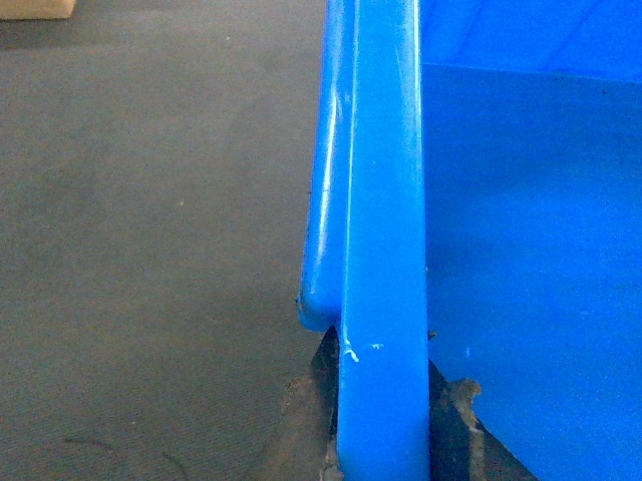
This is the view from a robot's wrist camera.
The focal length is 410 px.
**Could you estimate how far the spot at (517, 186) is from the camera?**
0.257 m

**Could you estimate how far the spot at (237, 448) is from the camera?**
0.307 m

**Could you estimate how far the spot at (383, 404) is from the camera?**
0.067 m

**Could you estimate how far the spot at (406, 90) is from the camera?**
0.081 m

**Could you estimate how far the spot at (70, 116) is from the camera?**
0.535 m

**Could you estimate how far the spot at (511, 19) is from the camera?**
0.239 m

